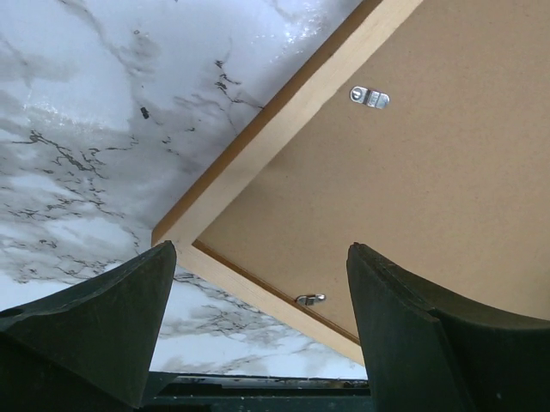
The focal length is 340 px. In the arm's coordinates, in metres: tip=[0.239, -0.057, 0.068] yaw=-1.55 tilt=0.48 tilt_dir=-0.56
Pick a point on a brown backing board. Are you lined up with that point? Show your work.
Brown backing board: at (434, 179)
Where the gripper would land: (241, 203)
Gap right in the image ~ 0.123 m
Gap up in the image ~ 0.003 m
Image right, in the arm's axes = (cos(yaw), sin(yaw)) = (cos(-1.55), sin(-1.55)) = (0.021, -1.000)
Image up, in the arm's axes = (-sin(yaw), cos(yaw)) = (1.000, 0.021)
Move = gap right * image right + gap up * image up = 0.123 * (0.021, -1.000) + 0.003 * (1.000, 0.021) = (0.006, -0.123) m
Goal = tip + move = (0.239, -0.057) + (0.006, -0.123) = (0.245, -0.180) m
Distance to move = sqrt(0.006**2 + (-0.123)**2) = 0.123 m
Lined up (within 0.02 m)? 0.123 >= 0.02, so no
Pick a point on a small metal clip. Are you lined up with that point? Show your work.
Small metal clip: at (369, 98)
Where the gripper would land: (241, 203)
Gap right in the image ~ 0.074 m
Gap up in the image ~ 0.054 m
Image right, in the arm's axes = (cos(yaw), sin(yaw)) = (cos(-1.55), sin(-1.55)) = (0.021, -1.000)
Image up, in the arm's axes = (-sin(yaw), cos(yaw)) = (1.000, 0.021)
Move = gap right * image right + gap up * image up = 0.074 * (0.021, -1.000) + 0.054 * (1.000, 0.021) = (0.056, -0.073) m
Goal = tip + move = (0.239, -0.057) + (0.056, -0.073) = (0.295, -0.130) m
Distance to move = sqrt(0.056**2 + (-0.073)**2) = 0.092 m
Lined up (within 0.02 m)? 0.092 >= 0.02, so no
